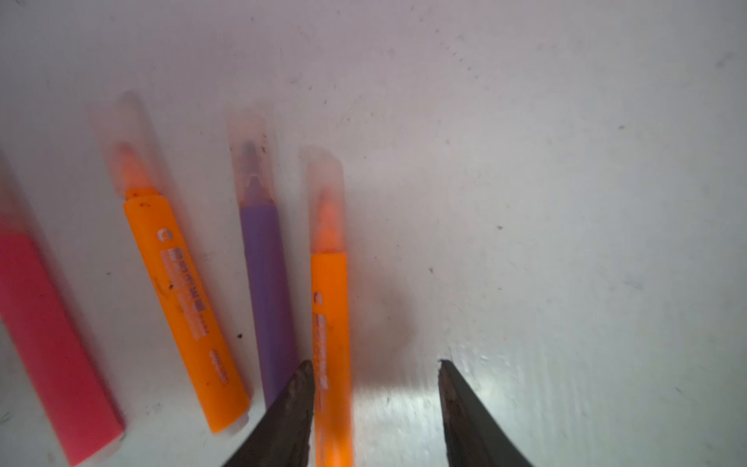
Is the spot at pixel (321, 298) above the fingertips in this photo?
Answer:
yes
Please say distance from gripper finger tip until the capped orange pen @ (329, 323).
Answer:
2.6 centimetres
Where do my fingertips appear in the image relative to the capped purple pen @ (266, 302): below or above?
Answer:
below
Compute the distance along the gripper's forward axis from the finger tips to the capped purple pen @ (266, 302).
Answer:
2.4 centimetres
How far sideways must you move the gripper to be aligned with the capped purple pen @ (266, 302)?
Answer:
4.4 centimetres to the left
